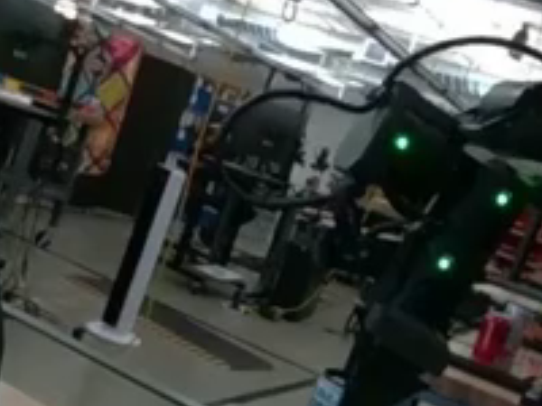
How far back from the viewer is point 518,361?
229.1 cm

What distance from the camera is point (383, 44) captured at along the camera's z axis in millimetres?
5466

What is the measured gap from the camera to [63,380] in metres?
3.523

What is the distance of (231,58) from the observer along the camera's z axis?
17.599 feet

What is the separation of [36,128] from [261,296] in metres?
1.804

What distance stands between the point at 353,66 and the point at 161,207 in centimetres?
161.1

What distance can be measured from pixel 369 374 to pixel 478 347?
1.809 metres

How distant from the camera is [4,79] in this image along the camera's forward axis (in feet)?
14.909

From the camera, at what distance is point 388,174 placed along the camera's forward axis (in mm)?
595

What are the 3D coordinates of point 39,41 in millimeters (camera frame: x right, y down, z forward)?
(-1242, -865, 4656)

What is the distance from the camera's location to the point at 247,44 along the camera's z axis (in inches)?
219.76

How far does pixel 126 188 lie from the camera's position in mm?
5180

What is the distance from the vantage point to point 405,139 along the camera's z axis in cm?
59.1

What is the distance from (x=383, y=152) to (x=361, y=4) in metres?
5.009

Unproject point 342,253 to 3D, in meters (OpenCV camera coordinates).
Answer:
(0.049, 0.034, 0.611)

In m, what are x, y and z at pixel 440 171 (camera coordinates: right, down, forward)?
(0.114, -0.022, 0.597)
